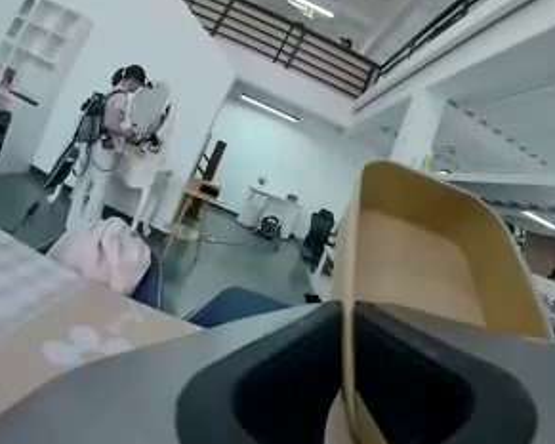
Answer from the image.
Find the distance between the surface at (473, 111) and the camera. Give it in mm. Roughly 2495 mm.
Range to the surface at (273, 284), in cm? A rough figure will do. I'd estimate 330 cm.
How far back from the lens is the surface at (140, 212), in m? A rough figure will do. 2.80 m from the camera.
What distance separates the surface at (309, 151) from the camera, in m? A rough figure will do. 5.45 m.
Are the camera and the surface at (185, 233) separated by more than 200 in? No.
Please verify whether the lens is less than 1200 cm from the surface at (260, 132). Yes.
